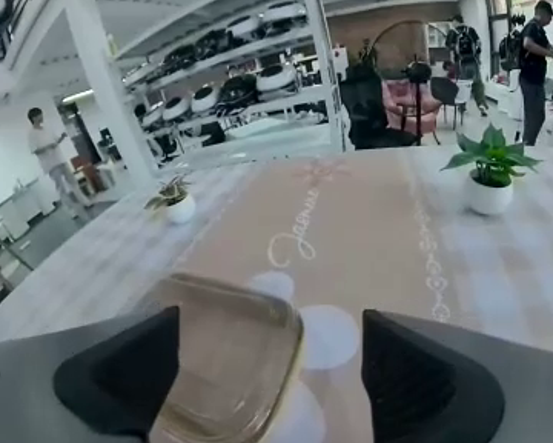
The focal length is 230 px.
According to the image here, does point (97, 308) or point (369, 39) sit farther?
point (369, 39)

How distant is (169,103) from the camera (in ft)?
6.449

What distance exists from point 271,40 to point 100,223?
146.3 cm

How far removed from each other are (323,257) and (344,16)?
7257 mm

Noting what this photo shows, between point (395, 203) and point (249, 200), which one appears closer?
point (395, 203)

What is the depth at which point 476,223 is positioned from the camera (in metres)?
0.231

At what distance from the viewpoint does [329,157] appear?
1.606 feet

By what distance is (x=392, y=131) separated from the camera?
2.209 m

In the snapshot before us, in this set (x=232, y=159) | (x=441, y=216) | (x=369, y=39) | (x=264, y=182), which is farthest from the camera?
(x=369, y=39)

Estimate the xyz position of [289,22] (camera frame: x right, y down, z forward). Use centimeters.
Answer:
(9.1, -125.6, 117.1)

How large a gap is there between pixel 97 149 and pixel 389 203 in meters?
9.432

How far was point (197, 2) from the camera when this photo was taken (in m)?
1.186

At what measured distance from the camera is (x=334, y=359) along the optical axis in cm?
17.1

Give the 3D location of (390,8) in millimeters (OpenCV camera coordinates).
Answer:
(3028, -5415, 4238)

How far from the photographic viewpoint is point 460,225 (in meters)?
0.239

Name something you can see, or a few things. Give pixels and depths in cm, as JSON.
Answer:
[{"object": "dish", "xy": [226, 383], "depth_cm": 16.5}]

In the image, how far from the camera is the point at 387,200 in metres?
0.317

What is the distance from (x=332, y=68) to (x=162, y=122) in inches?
66.81
